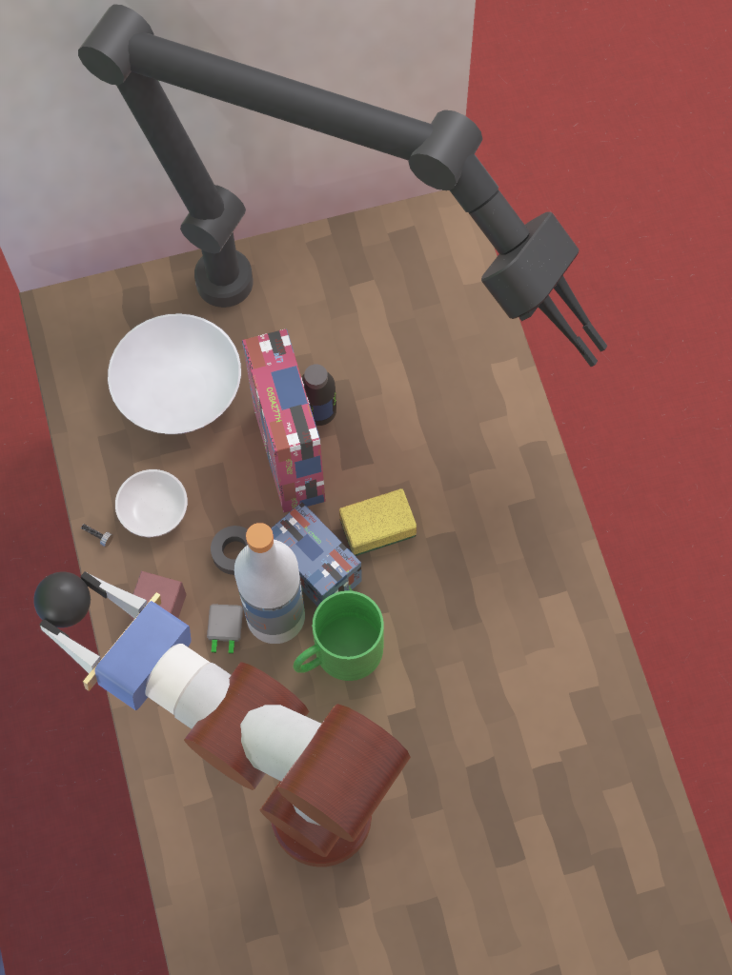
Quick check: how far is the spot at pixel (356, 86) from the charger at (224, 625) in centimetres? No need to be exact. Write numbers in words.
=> seventy-four centimetres
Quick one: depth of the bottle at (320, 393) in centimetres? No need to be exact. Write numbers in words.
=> two hundred nine centimetres
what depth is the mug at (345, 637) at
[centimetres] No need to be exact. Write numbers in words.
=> two hundred five centimetres
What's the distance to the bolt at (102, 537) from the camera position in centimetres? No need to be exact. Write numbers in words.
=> two hundred nine centimetres
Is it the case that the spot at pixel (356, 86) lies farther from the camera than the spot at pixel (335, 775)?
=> yes
